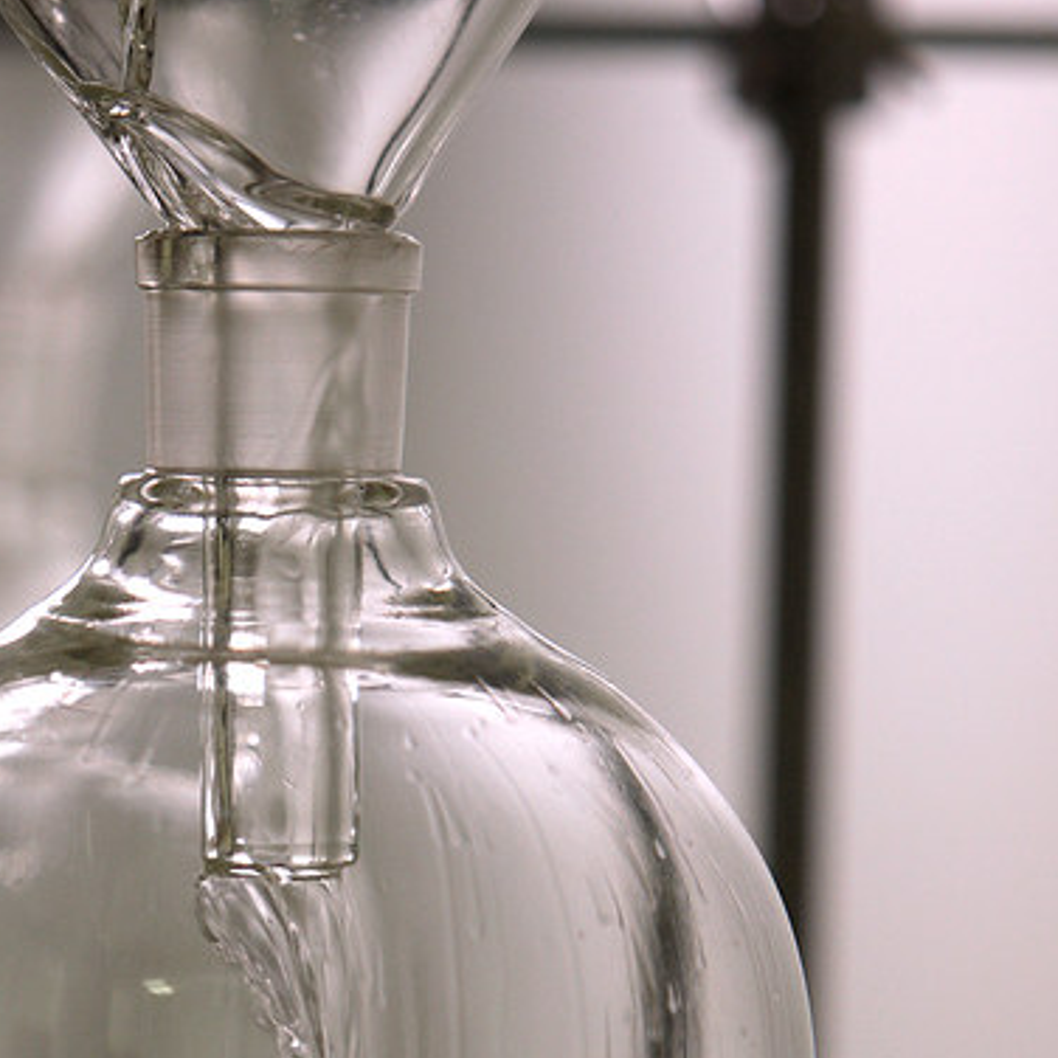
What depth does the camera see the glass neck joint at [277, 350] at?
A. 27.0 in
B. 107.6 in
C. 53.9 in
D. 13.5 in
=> A.
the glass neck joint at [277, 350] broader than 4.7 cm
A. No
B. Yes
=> A.
